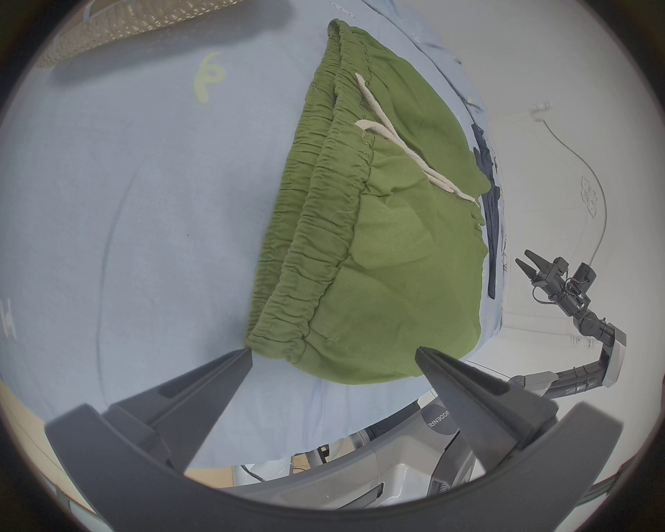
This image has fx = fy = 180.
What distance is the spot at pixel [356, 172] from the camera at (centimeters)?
10.0
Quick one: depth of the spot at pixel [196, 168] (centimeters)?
7.5
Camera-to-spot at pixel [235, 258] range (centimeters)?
9.0
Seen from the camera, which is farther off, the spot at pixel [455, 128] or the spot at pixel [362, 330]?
spot at pixel [455, 128]
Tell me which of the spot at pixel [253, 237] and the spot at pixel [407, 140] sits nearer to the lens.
spot at pixel [253, 237]
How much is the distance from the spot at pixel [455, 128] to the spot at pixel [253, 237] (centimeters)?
35.2
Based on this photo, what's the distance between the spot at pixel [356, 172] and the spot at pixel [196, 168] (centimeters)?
9.1
